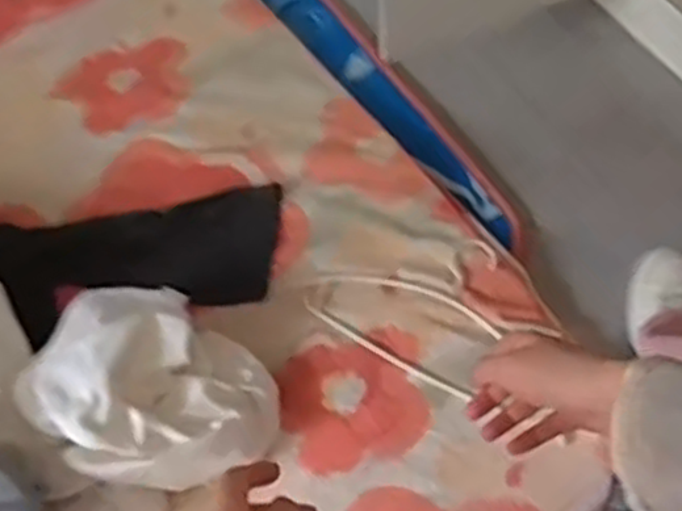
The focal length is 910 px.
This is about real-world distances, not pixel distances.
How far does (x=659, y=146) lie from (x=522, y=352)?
2.915ft

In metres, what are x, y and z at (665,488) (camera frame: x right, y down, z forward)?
(0.152, 0.109, 0.427)

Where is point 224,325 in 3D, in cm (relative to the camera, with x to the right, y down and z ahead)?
(-14.6, 8.7, 113.5)

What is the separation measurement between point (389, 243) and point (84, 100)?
1.744 ft

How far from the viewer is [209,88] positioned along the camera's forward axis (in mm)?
1360

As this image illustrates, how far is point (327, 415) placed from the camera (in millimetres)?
1088

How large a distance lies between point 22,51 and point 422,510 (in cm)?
96.8

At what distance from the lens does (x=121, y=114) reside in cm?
134.8

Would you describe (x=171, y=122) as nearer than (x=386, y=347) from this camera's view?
No

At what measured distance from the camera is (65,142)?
1.335 metres

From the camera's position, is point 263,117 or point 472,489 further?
point 263,117

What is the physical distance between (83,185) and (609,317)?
0.755m

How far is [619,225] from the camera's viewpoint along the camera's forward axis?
1.353 meters

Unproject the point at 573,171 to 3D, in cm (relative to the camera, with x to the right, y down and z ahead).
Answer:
(34.5, -12.5, 134.3)

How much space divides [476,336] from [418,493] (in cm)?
20.6

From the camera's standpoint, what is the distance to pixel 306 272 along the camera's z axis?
1.190 metres

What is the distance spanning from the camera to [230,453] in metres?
1.030

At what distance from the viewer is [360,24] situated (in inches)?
57.49

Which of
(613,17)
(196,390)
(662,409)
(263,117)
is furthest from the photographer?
(613,17)

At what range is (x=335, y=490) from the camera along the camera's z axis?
1035 mm

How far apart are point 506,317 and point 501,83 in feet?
1.199

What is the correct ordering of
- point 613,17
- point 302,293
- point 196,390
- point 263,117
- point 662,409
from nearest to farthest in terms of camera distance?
1. point 662,409
2. point 196,390
3. point 302,293
4. point 263,117
5. point 613,17

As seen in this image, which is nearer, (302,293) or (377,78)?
(302,293)
